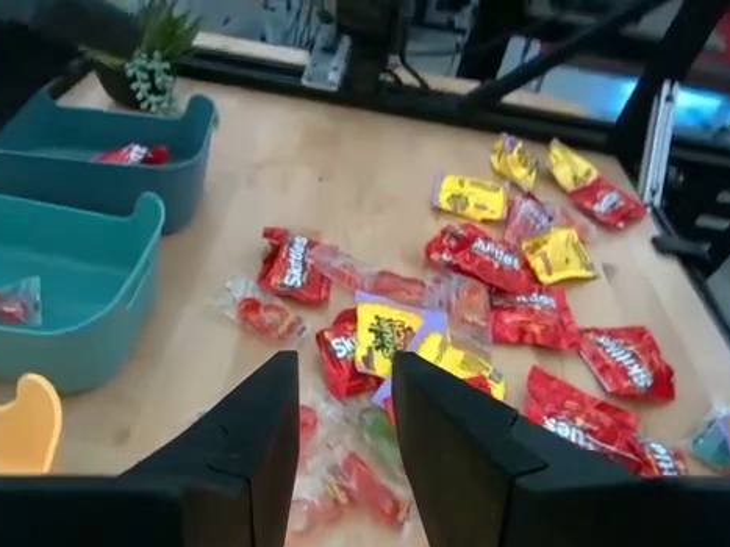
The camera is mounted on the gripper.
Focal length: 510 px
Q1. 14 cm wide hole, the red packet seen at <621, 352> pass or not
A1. Yep.

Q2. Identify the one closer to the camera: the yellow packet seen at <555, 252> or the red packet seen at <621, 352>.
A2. red packet

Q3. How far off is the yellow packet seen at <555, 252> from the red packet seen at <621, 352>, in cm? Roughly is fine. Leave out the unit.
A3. 12

